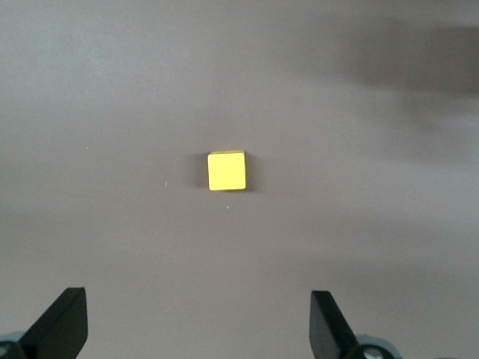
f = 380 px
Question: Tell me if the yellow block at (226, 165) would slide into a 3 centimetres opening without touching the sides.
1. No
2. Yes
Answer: 1

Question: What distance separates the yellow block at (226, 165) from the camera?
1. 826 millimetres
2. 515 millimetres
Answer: 2

